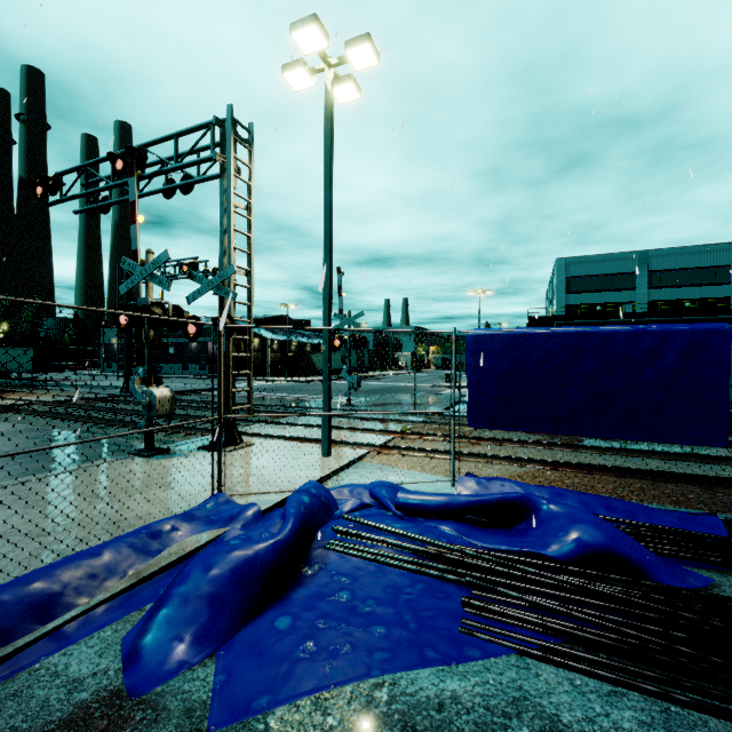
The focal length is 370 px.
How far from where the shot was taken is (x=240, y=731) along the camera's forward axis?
252 centimetres

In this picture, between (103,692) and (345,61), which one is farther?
(345,61)

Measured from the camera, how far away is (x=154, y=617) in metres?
3.28

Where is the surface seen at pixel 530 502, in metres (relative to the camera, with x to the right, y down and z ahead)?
(2.35, 1.96, 5.25)

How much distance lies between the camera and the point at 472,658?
310cm

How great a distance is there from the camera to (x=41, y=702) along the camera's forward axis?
2.71 m

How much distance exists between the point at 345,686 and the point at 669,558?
14.8 feet

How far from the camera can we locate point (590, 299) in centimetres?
4253

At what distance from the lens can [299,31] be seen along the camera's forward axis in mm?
8094

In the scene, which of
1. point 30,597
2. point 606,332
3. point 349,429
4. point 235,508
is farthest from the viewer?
point 349,429

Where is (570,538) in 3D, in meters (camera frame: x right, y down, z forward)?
(2.48, 2.09, 4.45)

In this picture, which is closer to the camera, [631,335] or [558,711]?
[558,711]

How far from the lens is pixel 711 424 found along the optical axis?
5.65 m

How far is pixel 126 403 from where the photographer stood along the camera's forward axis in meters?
20.7

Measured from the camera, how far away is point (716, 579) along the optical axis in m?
4.35

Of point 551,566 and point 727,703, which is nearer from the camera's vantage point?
point 727,703

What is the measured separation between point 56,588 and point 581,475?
8.67m

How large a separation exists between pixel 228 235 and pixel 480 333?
6880 mm

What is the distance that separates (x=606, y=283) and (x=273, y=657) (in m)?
49.7

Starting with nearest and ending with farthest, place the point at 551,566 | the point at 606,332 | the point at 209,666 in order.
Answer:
the point at 209,666, the point at 551,566, the point at 606,332

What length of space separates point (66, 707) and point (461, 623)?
10.5 ft

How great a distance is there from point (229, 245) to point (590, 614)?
995cm

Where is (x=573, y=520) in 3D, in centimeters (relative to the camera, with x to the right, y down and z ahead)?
(264, 197, 466)
